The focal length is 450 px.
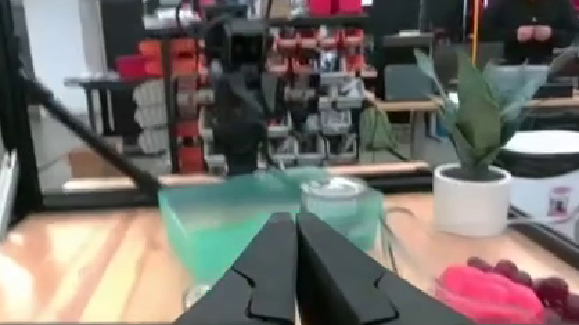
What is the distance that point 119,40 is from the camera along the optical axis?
374.8cm

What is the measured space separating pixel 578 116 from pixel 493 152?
2491 millimetres

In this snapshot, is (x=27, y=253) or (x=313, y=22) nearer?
(x=27, y=253)

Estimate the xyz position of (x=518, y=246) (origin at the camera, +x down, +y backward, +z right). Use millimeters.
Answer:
(104, -580, 280)

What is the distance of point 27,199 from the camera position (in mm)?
699

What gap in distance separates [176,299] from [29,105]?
17.56 inches

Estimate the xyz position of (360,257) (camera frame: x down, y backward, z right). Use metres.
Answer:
(0.017, -0.080, 0.012)

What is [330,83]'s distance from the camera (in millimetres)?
2290

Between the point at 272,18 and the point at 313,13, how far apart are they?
21.2 centimetres

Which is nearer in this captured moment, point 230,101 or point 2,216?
point 230,101

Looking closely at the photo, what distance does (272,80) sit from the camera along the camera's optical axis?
0.529m

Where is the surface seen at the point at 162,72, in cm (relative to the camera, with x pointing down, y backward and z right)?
(-54.1, -263.2, -76.5)

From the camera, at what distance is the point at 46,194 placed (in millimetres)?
756

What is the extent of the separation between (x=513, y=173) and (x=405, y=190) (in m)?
1.556

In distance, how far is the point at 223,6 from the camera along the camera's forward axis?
55.6cm

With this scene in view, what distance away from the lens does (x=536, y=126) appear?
260.1cm

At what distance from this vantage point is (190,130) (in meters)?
2.713

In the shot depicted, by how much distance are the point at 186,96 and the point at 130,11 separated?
3.604 metres

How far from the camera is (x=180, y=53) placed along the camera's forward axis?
2550 mm

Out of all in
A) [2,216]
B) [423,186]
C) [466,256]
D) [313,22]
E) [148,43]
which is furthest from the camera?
[148,43]

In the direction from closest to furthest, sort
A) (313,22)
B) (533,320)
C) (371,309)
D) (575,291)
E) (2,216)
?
1. (371,309)
2. (533,320)
3. (575,291)
4. (2,216)
5. (313,22)

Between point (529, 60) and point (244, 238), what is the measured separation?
247.9cm

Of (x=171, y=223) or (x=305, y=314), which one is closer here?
(x=305, y=314)
